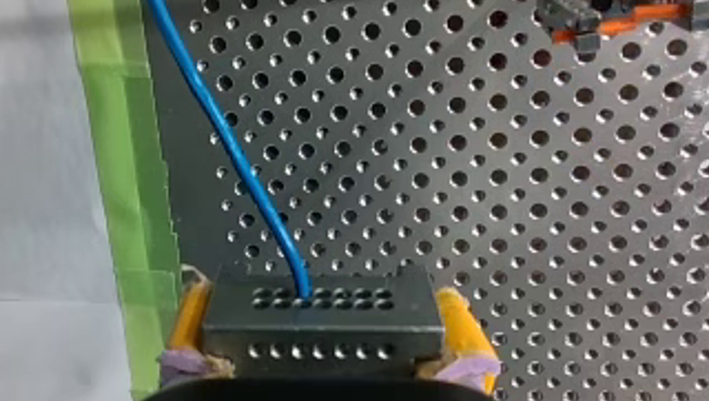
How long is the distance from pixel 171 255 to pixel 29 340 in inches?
5.31

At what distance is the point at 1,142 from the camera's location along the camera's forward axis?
0.387 metres

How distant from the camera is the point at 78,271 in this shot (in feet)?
1.351

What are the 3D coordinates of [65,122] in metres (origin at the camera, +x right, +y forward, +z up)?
(-0.165, 0.373, 0.044)

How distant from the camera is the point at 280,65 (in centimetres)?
34.3

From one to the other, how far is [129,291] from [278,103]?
0.520ft

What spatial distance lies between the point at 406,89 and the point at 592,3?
14.3cm

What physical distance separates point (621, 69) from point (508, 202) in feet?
0.275

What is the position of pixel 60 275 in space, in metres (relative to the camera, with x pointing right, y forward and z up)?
(-0.187, 0.416, -0.048)

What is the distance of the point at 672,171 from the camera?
1.129 feet

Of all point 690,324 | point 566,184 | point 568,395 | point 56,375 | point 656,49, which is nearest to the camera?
point 656,49

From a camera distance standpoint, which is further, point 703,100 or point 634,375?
point 634,375

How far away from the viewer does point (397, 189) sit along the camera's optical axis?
36.3 cm

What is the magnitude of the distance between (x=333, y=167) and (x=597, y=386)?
0.201 m

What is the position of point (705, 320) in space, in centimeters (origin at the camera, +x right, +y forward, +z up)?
(18.9, 37.3, -6.5)

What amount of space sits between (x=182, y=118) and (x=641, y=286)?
264mm

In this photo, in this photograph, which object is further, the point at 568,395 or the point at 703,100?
the point at 568,395

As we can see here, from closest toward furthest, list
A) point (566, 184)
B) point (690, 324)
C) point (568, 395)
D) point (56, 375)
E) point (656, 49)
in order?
point (656, 49)
point (566, 184)
point (690, 324)
point (568, 395)
point (56, 375)

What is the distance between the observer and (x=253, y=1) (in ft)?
1.095

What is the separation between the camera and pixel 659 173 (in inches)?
13.63

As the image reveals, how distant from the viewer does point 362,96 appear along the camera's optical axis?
13.56 inches

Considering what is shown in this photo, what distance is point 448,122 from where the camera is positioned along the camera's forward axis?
0.345 meters
